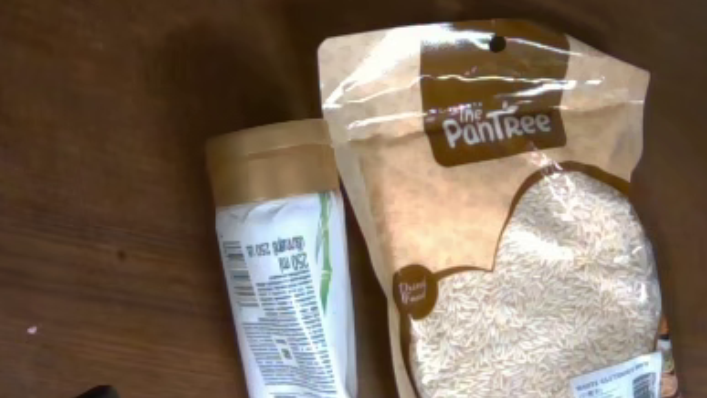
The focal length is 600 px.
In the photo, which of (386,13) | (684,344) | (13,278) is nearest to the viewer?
(13,278)

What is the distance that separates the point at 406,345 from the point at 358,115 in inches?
4.02

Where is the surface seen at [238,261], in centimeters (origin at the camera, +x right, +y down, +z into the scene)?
(-4.1, 2.3, 22.3)

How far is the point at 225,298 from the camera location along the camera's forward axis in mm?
259

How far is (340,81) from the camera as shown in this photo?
25.1 centimetres

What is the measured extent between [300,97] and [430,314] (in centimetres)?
11.1

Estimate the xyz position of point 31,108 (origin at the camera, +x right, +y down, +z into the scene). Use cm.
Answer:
(-12.4, -3.5, 24.7)

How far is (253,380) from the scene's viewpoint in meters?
0.237

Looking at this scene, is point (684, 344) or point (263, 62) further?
point (684, 344)

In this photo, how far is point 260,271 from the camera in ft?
0.713

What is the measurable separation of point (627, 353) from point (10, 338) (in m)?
0.264

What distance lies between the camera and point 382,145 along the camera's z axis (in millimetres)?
261

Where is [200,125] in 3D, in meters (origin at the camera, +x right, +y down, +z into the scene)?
(-0.063, -0.031, 0.258)

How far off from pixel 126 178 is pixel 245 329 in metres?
0.080

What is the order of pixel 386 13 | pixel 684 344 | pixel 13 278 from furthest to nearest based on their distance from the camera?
pixel 684 344 → pixel 386 13 → pixel 13 278

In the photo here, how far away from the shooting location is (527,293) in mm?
267

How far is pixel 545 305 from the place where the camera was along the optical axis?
267 mm

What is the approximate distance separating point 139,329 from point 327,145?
0.109 metres

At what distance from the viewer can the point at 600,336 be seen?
269mm

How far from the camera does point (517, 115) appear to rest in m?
0.271

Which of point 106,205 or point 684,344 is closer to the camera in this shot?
point 106,205

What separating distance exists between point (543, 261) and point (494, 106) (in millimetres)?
76
